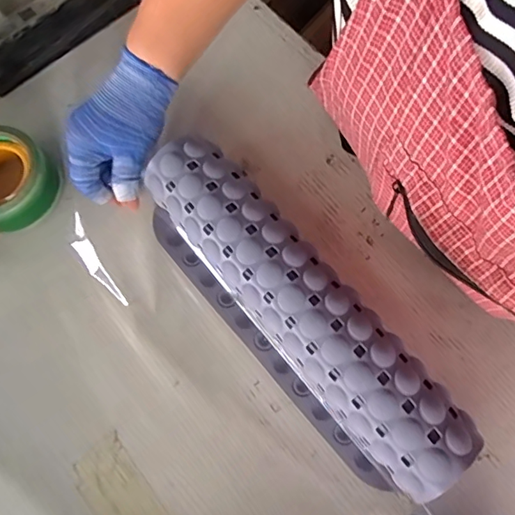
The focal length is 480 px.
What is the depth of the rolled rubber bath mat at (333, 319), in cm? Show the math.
Endpoints: (158, 150), (459, 480)
Real size ≈ 39.7 cm
Size in the image = sqrt((459 - 158)^2 + (480 - 150)^2) = 447 px
Distance from the camera = focal length * real size / size in the image = 480 * 39.7 / 447 = 42.6 cm
